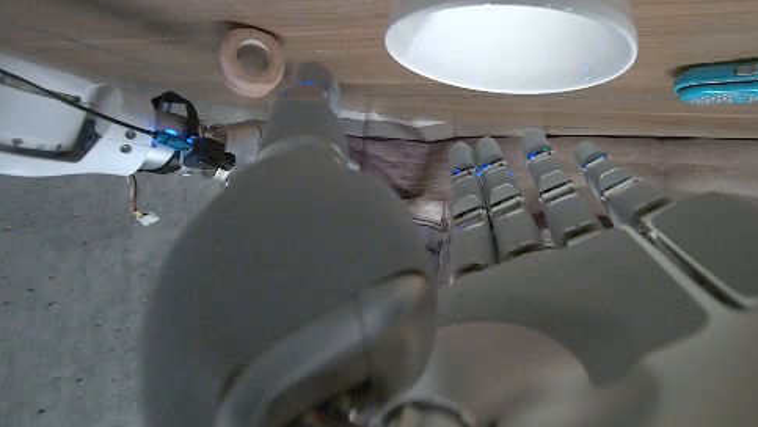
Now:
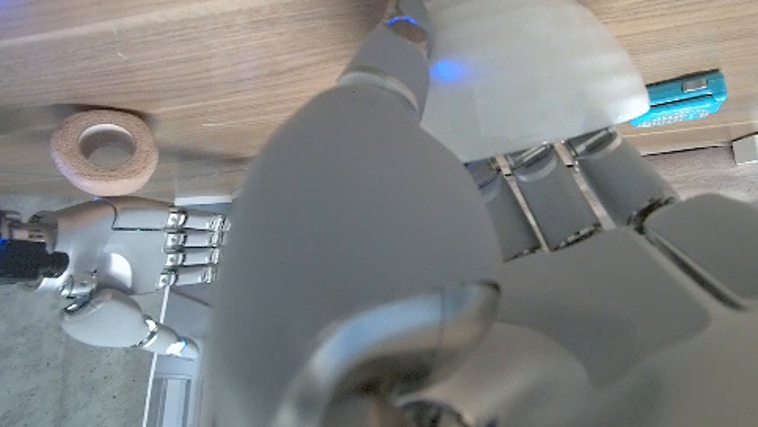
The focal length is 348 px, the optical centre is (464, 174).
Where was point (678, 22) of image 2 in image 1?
[729, 9]
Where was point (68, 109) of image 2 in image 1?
[232, 25]
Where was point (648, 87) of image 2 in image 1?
[700, 66]
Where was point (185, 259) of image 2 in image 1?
hidden
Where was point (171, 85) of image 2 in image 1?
[305, 16]
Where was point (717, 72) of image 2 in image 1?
out of view
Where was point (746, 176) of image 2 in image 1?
out of view
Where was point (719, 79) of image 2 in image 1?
out of view
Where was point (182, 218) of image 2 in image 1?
hidden
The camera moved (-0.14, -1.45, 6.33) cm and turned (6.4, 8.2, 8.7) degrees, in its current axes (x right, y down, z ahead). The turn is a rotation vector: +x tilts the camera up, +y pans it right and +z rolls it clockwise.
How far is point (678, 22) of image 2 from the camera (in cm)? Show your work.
Match in image 1: (729, 9)
Lens distortion: small, but non-square pixels can throw off triangulation
Depth by eye ≈ 22.4 cm
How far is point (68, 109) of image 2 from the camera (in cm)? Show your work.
Match in image 1: (232, 25)
Lens distortion: small, but non-square pixels can throw off triangulation
Depth by eye ≈ 27.5 cm
